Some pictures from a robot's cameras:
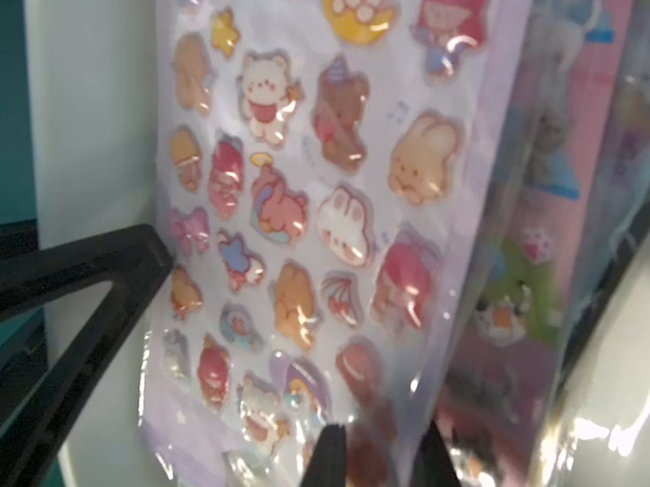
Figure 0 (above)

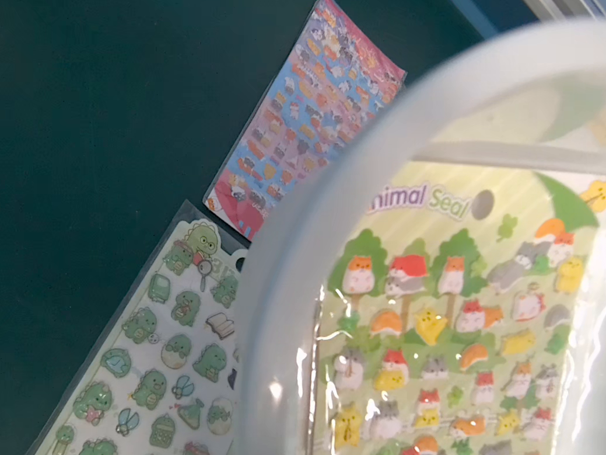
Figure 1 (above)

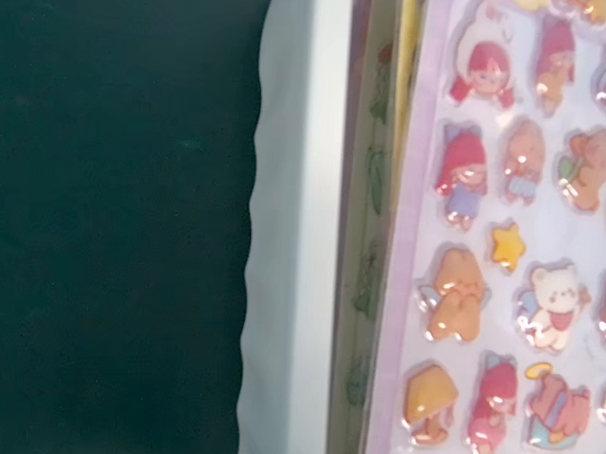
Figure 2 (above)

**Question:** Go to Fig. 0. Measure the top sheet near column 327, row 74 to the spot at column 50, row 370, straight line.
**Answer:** 94 mm

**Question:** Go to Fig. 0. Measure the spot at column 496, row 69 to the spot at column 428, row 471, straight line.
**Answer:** 62 mm

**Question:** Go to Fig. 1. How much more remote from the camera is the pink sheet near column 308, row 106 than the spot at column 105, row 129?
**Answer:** 87 mm

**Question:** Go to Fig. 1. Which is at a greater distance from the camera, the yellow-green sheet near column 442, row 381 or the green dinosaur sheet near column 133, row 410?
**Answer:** the green dinosaur sheet

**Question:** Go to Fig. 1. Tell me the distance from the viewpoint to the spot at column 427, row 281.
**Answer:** 115 mm

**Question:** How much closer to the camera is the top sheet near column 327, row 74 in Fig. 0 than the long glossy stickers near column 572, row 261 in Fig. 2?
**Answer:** 35 mm

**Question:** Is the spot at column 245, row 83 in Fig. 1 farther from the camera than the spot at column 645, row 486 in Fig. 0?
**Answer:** yes

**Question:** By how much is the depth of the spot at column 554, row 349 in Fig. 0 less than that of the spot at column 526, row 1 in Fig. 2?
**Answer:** 27 mm

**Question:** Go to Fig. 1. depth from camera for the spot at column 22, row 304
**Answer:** 176 mm

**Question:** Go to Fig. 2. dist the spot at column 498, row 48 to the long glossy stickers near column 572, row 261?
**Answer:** 48 mm

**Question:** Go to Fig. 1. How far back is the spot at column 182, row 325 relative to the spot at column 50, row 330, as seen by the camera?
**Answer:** 36 mm

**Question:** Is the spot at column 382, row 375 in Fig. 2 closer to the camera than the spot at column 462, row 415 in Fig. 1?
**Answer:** yes

